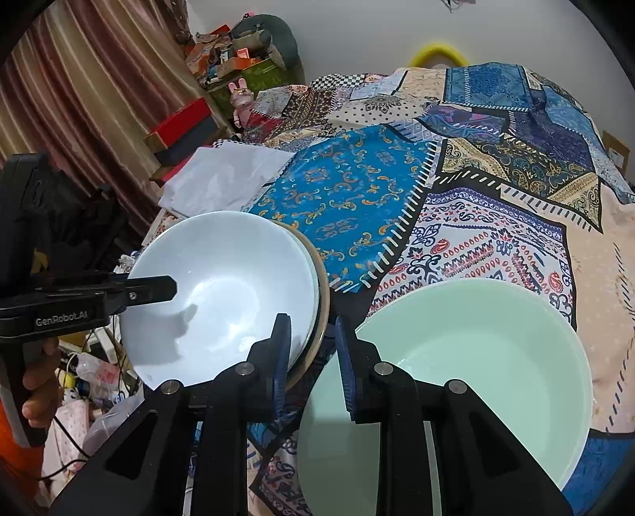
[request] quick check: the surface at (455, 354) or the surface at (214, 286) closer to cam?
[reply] The surface at (455, 354).
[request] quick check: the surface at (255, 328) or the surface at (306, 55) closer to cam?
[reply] The surface at (255, 328).
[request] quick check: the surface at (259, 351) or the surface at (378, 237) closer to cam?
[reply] The surface at (259, 351).
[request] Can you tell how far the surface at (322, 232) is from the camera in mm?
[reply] 245 millimeters.
